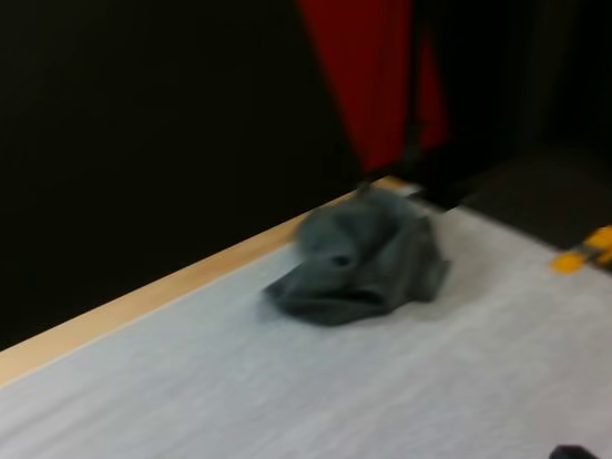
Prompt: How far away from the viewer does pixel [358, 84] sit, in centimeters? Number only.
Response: 110.5

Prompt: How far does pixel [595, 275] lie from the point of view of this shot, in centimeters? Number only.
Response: 69.3

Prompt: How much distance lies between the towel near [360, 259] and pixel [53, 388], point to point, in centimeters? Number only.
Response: 30.1

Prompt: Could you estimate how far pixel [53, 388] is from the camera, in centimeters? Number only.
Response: 56.6

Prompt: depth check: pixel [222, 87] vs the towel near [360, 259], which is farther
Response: pixel [222, 87]

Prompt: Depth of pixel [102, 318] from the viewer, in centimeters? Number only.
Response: 62.5

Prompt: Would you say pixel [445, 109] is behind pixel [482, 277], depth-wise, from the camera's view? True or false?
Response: True.

